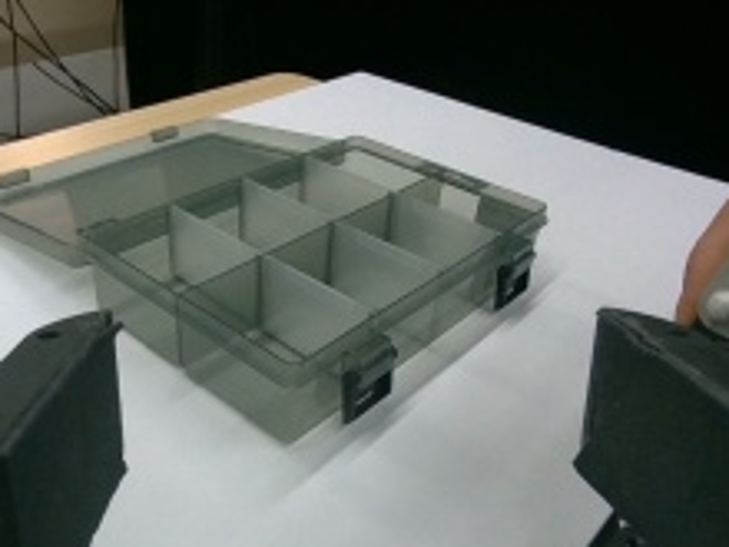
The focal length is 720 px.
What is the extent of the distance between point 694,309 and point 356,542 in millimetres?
127

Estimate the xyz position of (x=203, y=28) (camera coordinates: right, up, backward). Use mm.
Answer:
(-325, 492, -1435)

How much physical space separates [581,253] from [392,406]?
19.0 cm

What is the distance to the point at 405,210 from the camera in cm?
37.7

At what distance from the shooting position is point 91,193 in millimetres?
427

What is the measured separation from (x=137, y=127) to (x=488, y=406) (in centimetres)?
40.5

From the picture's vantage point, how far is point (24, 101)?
217.4 centimetres

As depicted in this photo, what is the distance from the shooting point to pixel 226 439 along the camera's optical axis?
0.271 metres

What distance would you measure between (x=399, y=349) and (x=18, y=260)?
206 millimetres

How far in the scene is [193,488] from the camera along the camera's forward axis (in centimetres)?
24.9

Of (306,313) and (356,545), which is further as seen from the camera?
(306,313)

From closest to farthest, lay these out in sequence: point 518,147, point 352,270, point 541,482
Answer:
point 541,482
point 352,270
point 518,147

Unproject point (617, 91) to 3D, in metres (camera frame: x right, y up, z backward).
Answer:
(0.339, 0.246, -1.017)

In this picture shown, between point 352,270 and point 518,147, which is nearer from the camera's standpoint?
point 352,270

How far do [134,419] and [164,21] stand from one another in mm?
1371

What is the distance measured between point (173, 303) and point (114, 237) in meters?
0.063

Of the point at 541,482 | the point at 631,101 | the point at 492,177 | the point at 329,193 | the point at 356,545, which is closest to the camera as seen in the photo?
the point at 356,545

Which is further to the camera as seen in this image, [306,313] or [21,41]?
[21,41]

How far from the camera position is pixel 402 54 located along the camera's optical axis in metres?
1.236

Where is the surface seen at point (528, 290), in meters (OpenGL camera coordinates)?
(0.086, -0.009, -0.393)

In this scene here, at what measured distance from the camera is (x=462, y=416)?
0.299 metres

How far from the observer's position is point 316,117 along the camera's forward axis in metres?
0.583

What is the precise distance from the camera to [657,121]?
3.269 ft
